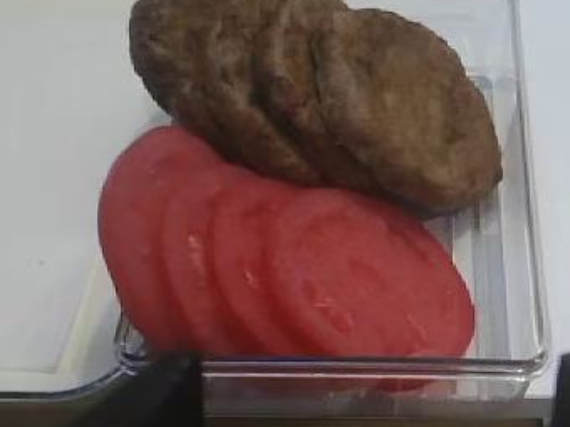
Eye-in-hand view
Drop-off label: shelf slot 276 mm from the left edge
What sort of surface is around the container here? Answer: It looks like a plain white surface.
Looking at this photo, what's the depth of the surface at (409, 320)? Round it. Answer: The surface at (409, 320) sits about 28 centimetres away.
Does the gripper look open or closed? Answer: Open, with dark tips apart
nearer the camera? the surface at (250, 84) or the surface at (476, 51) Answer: The surface at (250, 84).
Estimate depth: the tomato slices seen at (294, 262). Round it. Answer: 27 centimetres.
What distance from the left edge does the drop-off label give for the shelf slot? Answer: The label gives 276 mm from the left edge.
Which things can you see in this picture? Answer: Brown patties, tomato slices, a clear container
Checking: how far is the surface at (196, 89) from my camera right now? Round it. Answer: Close to 31 centimetres.
